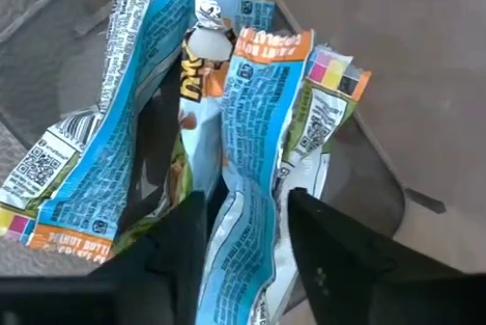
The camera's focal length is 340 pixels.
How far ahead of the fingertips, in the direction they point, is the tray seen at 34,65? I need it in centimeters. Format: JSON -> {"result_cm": 4.6}
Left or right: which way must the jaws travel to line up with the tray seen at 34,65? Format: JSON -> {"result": "left"}
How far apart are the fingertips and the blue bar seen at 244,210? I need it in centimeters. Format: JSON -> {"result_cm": 1.1}
